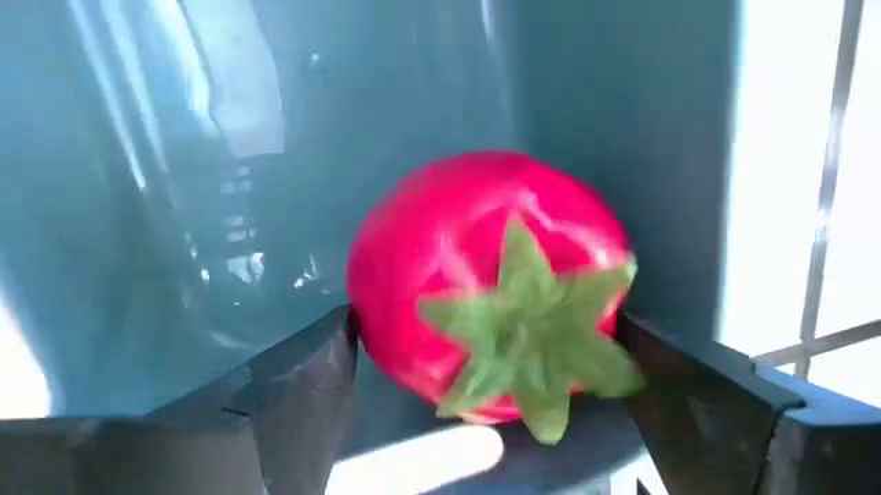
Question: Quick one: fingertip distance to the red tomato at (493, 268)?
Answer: 23 millimeters

